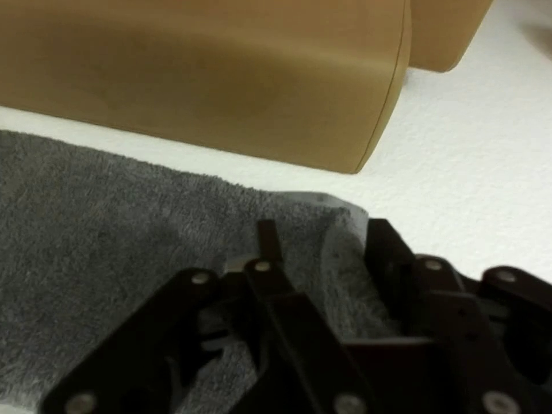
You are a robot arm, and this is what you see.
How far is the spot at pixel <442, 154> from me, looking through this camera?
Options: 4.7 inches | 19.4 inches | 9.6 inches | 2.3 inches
19.4 inches
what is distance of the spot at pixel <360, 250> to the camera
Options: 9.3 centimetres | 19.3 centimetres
19.3 centimetres
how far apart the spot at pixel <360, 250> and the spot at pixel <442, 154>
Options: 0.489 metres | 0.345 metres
0.345 metres
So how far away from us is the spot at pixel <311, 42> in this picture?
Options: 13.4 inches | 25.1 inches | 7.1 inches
13.4 inches
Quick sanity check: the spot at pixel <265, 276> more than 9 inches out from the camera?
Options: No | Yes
No
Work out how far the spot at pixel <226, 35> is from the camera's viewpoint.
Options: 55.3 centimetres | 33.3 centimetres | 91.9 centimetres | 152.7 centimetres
33.3 centimetres
